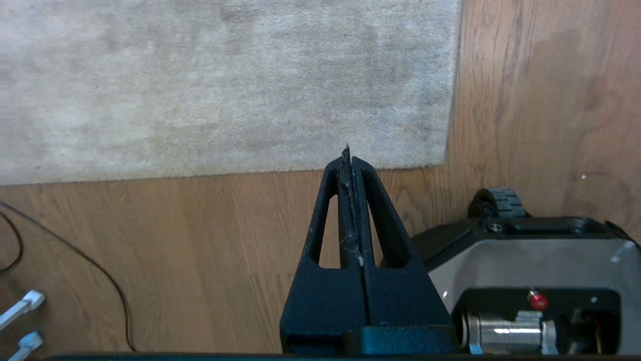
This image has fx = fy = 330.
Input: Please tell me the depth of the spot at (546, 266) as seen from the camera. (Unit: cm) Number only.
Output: 52.4
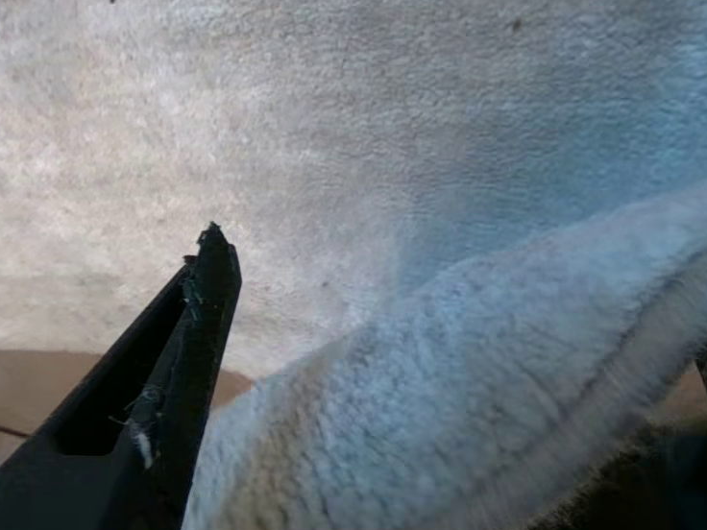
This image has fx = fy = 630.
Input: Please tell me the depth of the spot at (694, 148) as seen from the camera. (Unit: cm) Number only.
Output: 26.8
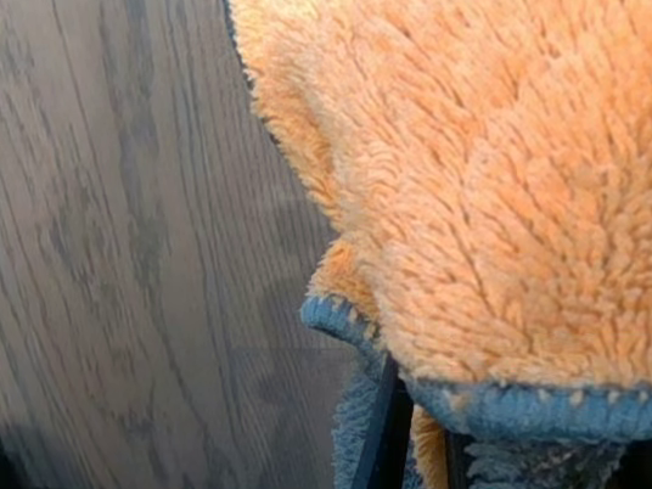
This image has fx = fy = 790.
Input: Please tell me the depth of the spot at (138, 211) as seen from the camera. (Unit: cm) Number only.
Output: 48.0
